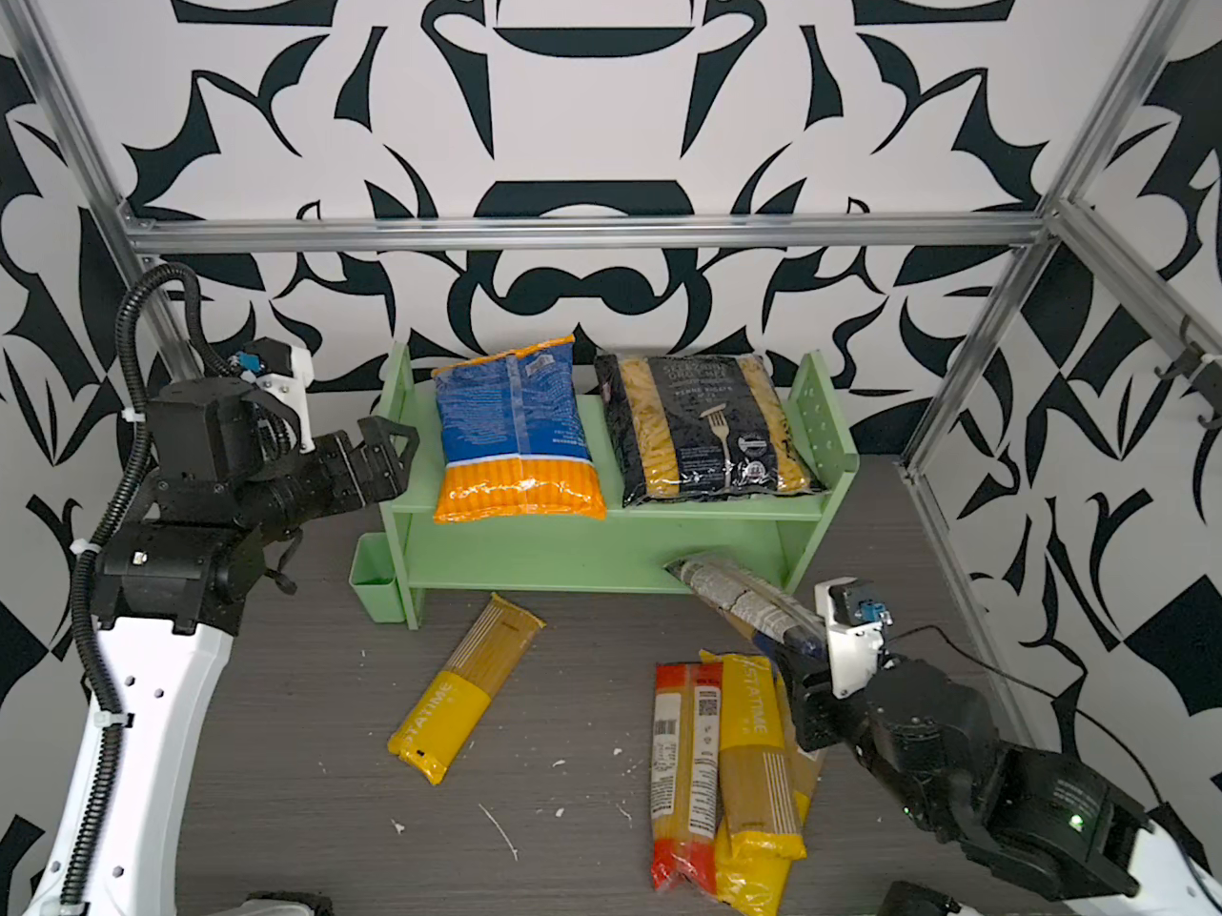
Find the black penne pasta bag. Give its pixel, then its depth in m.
(704, 426), 0.802 m
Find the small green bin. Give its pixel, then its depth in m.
(373, 574), 1.053 m
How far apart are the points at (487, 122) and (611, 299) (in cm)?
30.0
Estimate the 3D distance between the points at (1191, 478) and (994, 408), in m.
0.347
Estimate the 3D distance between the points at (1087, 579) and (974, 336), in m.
0.394
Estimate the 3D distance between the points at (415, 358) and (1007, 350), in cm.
87.9
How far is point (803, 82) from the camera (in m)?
0.825
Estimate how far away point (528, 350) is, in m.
0.912
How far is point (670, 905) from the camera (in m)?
0.790
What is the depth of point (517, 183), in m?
0.918
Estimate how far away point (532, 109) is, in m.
0.848
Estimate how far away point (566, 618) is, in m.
1.036
